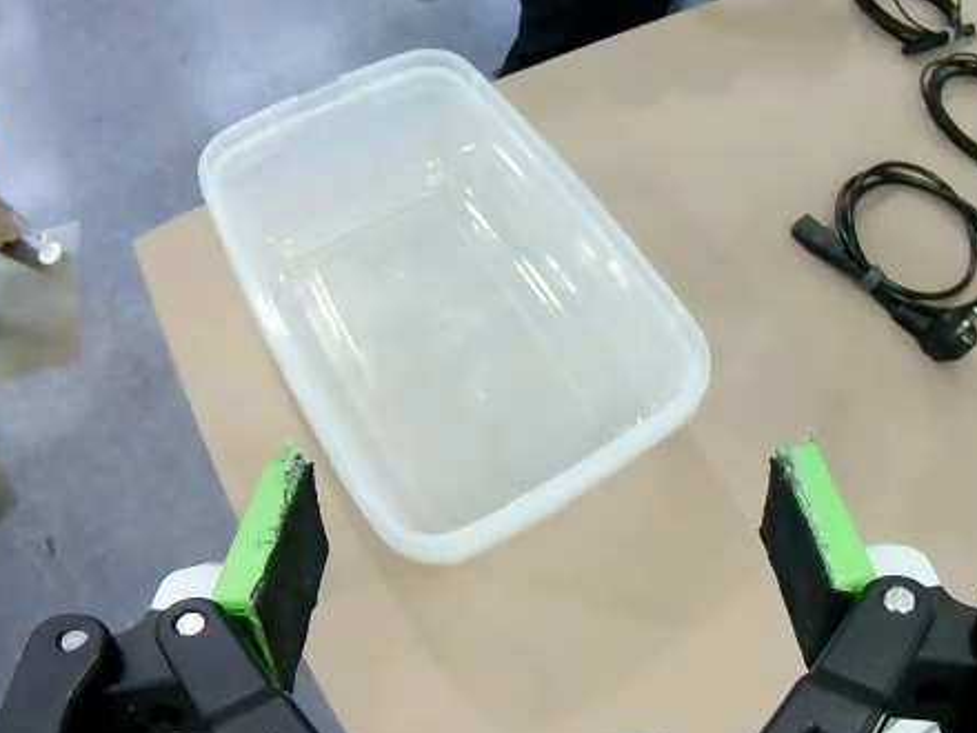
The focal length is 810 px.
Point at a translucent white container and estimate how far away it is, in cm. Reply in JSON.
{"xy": [485, 352], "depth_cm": 56.2}
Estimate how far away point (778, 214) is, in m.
0.65
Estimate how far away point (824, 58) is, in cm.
76.1
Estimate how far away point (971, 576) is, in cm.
47.6
